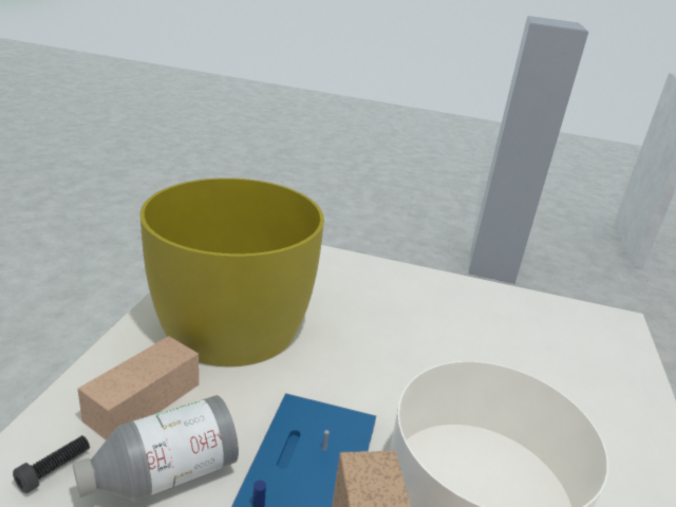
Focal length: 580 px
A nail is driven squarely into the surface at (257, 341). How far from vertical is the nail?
77°
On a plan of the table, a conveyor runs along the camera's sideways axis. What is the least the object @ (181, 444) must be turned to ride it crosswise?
55°
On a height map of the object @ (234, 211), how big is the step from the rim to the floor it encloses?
15.9 cm
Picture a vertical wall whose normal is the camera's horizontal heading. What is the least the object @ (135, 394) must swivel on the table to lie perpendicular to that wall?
31°
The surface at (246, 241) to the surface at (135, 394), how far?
29.6 cm
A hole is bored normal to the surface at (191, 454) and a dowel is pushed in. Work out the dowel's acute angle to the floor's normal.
63°
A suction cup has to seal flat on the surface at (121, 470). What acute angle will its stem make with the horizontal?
29°
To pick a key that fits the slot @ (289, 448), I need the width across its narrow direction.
1.2 cm
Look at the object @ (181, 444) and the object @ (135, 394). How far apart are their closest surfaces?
2.5 cm
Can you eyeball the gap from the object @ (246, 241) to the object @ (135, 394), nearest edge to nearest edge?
1.1 cm
